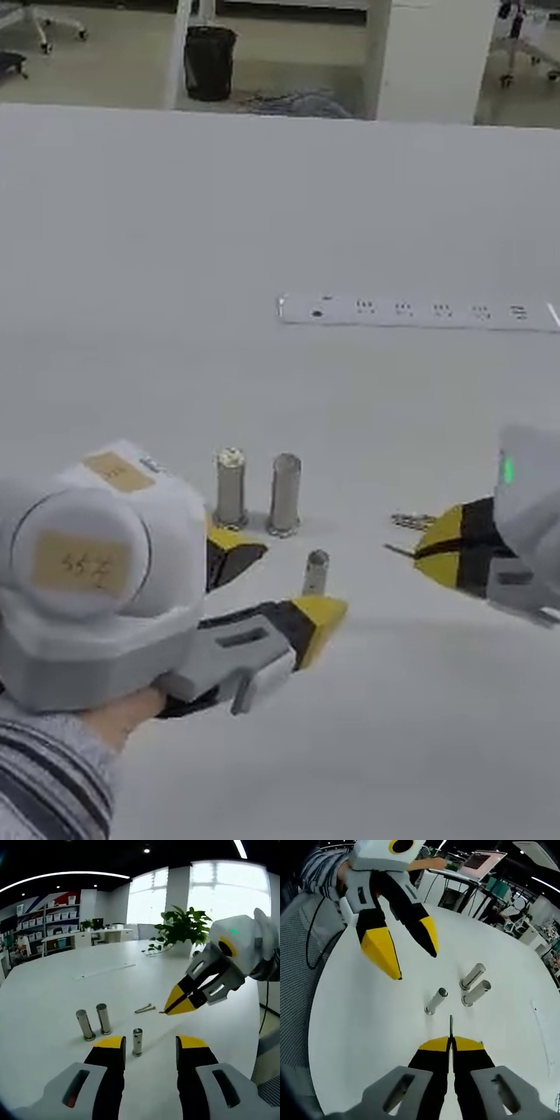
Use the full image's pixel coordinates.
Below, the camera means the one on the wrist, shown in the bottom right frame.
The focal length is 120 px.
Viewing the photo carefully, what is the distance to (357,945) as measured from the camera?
24.3 cm

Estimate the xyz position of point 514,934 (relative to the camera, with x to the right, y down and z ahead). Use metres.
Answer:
(2.475, -1.296, 2.451)

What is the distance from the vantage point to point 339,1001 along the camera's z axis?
0.560ft

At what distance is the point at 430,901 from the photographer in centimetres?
168.7

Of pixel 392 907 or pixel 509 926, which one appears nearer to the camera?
pixel 392 907

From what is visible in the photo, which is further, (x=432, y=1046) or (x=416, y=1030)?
(x=416, y=1030)

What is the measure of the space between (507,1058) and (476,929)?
18.26 inches

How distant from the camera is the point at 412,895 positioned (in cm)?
12.7

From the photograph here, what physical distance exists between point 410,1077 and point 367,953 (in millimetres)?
95

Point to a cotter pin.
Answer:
[450, 1024]

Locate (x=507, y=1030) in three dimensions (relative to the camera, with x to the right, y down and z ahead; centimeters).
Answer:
(18.8, 11.5, 20.3)

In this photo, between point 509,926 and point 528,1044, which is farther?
point 509,926

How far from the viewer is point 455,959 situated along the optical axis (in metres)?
0.29

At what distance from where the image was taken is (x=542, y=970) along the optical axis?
0.48m

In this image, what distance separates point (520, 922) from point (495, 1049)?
11.630 feet

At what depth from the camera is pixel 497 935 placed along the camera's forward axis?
47.7cm

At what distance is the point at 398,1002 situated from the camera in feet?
0.65

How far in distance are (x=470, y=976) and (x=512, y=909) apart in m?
2.51
